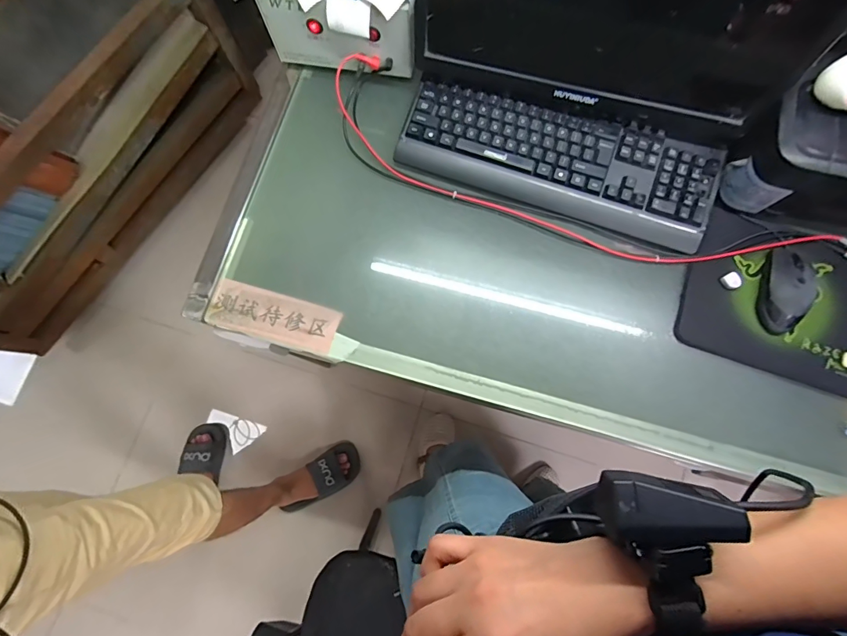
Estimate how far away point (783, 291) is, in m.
0.521
